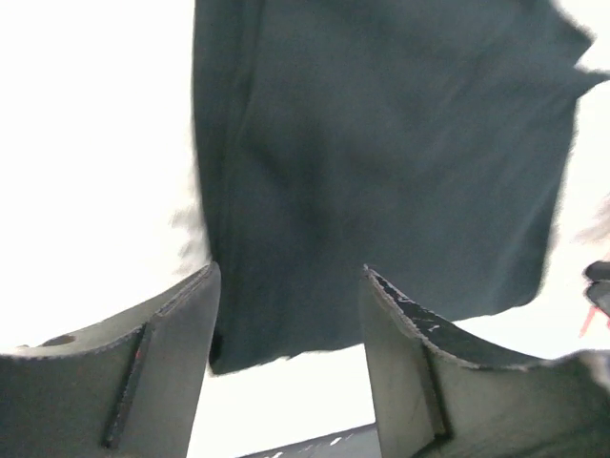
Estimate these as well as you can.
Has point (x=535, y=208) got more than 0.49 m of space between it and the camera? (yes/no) No
